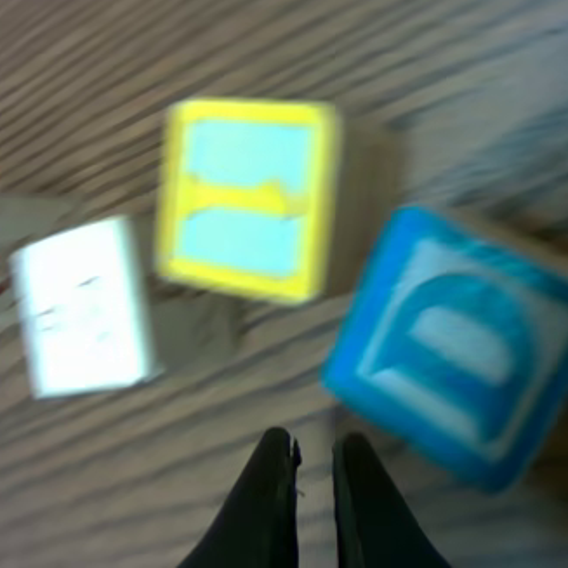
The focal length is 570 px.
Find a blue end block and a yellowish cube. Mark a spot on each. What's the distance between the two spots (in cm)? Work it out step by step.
Blue end block: at (480, 315), depth ≈ 7.3 cm
Yellowish cube: at (252, 150), depth ≈ 8.6 cm
Difference across the image ≈ 3.9 cm
Depth difference = 8.6 - 7.3 = 1.3 cm
Straight-line distance = √(difference across the image² + depth difference²) = √(3.9² + 1.3²) = 4.1 cm
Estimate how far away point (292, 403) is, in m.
0.121
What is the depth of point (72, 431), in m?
0.152
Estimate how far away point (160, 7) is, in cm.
13.3
